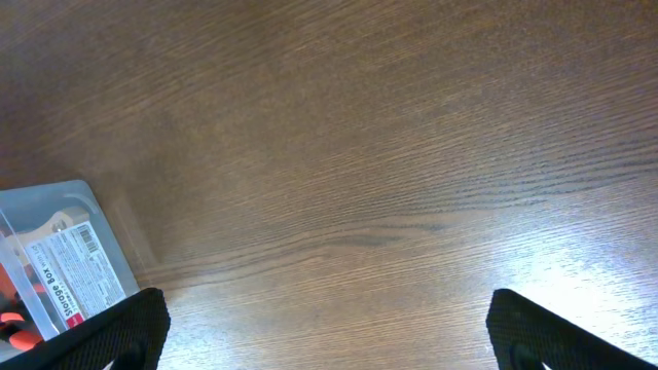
Prompt: Roughly how far is the point at (111,318) from the point at (306,156) in the actual scene? In cm, please.
Response: 21.3

Prompt: More than 50 cm between the camera and the point at (315,194)?
Response: No

Prompt: Is the point at (512,26) more distant from the camera than 50 cm?
Response: No

